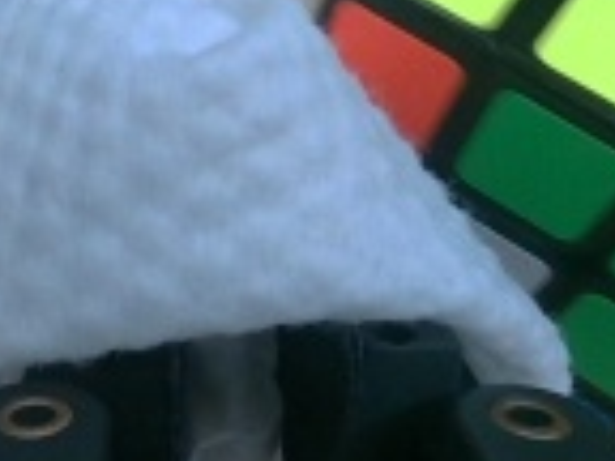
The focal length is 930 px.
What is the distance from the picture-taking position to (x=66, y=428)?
2.55 inches

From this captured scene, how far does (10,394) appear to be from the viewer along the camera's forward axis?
68 millimetres

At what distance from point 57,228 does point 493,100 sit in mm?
49

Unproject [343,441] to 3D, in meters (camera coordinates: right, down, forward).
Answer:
(0.002, 0.016, 0.072)

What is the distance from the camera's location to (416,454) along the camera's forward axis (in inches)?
2.87

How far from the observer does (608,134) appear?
0.095 m

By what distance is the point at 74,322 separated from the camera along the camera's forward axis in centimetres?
7.0

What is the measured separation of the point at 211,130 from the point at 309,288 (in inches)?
0.54

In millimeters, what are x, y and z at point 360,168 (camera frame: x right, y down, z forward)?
(4, -5, 73)

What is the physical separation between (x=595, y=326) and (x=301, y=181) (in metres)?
0.055

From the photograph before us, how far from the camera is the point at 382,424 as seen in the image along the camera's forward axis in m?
0.072

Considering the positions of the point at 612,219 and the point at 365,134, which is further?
the point at 612,219

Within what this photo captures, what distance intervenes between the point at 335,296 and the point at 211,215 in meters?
0.011

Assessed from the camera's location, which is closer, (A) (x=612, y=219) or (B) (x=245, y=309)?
(B) (x=245, y=309)

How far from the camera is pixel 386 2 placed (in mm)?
93

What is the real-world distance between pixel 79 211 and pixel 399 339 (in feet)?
0.089

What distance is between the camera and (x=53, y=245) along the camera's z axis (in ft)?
0.227

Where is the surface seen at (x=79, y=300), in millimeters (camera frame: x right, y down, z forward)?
(-18, 5, 70)

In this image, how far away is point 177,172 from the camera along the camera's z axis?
67mm
